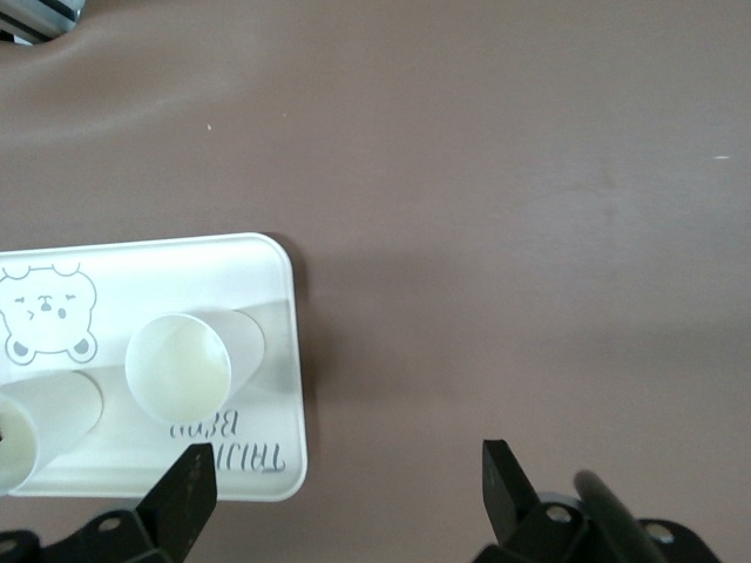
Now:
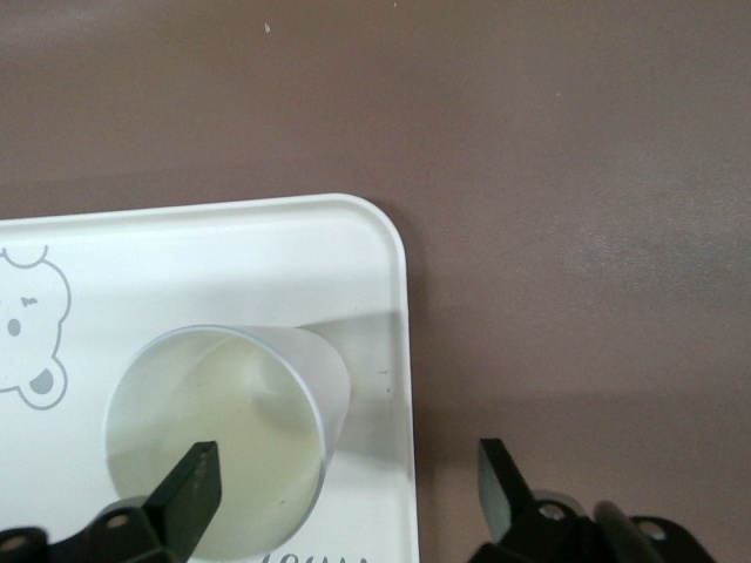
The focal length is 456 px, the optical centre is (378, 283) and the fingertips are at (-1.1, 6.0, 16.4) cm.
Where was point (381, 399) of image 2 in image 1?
[283, 350]
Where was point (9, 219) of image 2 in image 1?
[55, 248]
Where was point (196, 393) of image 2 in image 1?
[170, 350]
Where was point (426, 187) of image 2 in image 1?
[305, 226]
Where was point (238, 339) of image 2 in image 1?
[194, 321]
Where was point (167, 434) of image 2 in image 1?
[155, 373]
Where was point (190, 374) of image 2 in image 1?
[167, 340]
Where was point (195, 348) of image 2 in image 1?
[169, 326]
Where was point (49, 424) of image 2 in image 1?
[87, 371]
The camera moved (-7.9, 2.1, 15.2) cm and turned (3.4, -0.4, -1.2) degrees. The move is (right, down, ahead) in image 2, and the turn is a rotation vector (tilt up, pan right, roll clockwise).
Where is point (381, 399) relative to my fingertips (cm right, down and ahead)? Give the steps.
Match in image 1: (283, 350)
Lens distortion: small
Corrected for the turn = (283, 350) rotated by (-3.4, 0.4, 1.2) degrees = (284, 376)
Disparity in x = 284 - 381 = -97 px
Pixels from centre = 284 - 378 = -94 px
Depth = (focal length · move right - pixels from centre · move ahead) / disparity = (456 · (-7.9) - (-94) · 15.2) / (-97) = (-3602.4 - (-1428.8)) / (-97) = -2173.6 / (-97) = 22.4 cm
Right of the camera = (x - centre x) · depth / focal length = (381 - 378) · 22.4 / 456 = 0.1 cm
Down from the camera = (y - centre y) · depth / focal length = (399 - 283) · 22.4 / 456 = 5.7 cm
From the fingertips = (right, down, depth) - fingertips = (0.1, 5.7, 22.4) - (-1.1, 6.0, 16.4) = (1.2, -0.3, 6.0) cm
Between the fingers? no
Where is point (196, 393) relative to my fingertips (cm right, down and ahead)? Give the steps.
Match in image 1: (170, 350)
Lens distortion: small, but the shift is too small to rely on once the turn is undone
Depth by eye ≈ 19.3 cm
Right of the camera = (x - centre x) · depth / focal length = (196 - 378) · 19.3 / 456 = -7.7 cm
Down from the camera = (y - centre y) · depth / focal length = (393 - 283) · 19.3 / 456 = 4.7 cm
From the fingertips = (right, down, depth) - fingertips = (-7.7, 4.7, 19.3) - (-1.1, 6.0, 16.4) = (-6.6, -1.3, 2.9) cm
Between the fingers? no
